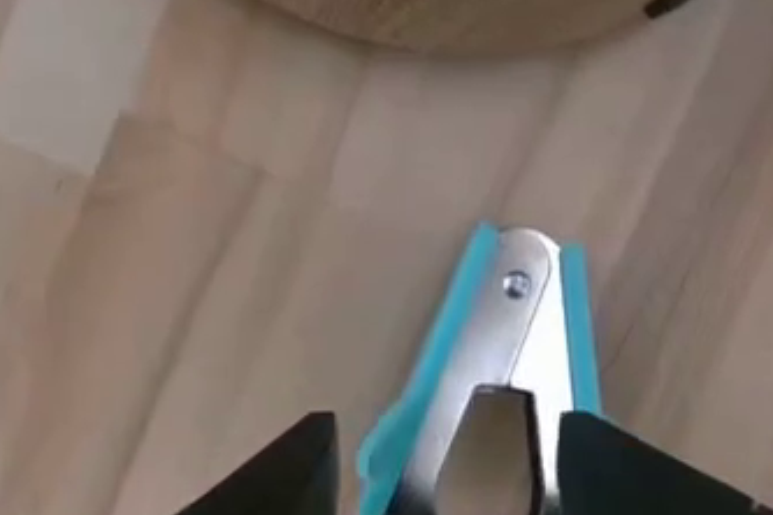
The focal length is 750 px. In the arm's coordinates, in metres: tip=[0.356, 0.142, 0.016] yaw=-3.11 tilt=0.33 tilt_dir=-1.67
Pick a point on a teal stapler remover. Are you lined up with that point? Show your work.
Teal stapler remover: pixel (500, 332)
Where the gripper would land: (440, 431)
Offset right in the image ≈ 0.011 m
Offset up in the image ≈ 0.017 m
Image right, in the arm's axes = (cos(yaw), sin(yaw)) = (cos(-3.11), sin(-3.11)) = (-1.000, -0.032)
Image up, in the arm's axes = (-sin(yaw), cos(yaw)) = (0.032, -1.000)
Move = offset right * image right + offset up * image up = 0.011 * (-1.000, -0.032) + 0.017 * (0.032, -1.000) = (-0.010, -0.017) m
New position = tip + move = (0.356, 0.142) + (-0.010, -0.017) = (0.346, 0.125) m
Length of the move = sqrt((-0.010)^2 + (-0.017)^2) = 0.01972 m
Lined up (within 0.02 m)? 0.01972 < 0.02, so yes
